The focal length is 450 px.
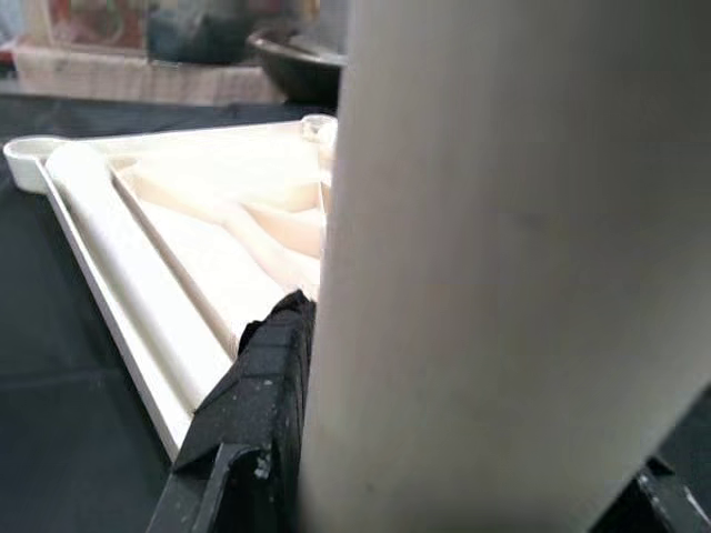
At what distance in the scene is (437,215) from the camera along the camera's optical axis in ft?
0.162

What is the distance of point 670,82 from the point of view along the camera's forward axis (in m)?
0.041

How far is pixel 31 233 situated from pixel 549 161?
414 millimetres

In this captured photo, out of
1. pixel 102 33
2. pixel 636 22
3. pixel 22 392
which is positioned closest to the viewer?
pixel 636 22

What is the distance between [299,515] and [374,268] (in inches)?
1.53

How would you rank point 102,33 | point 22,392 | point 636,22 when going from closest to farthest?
point 636,22
point 22,392
point 102,33

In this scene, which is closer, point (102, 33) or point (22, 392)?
point (22, 392)

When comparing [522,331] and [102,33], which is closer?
[522,331]

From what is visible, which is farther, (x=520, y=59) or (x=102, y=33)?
(x=102, y=33)

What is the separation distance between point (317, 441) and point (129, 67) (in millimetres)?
980

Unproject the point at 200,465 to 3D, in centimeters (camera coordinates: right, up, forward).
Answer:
(-2.1, -2.7, 5.9)

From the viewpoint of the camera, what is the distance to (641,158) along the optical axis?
0.043 meters

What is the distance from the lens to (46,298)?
30.2 cm

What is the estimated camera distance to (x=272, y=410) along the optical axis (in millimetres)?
63

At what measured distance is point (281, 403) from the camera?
64 mm

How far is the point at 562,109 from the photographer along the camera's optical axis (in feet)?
0.142

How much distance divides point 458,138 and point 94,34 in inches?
40.40

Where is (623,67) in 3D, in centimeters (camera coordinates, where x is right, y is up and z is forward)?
(2.4, 1.8, 4.1)

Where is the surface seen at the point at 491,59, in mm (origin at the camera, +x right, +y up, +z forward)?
(13, 19, 43)

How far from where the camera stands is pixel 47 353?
0.873ft

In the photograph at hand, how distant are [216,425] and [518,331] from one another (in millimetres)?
42

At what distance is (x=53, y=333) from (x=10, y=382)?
0.039 m

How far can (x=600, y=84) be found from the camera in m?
0.042
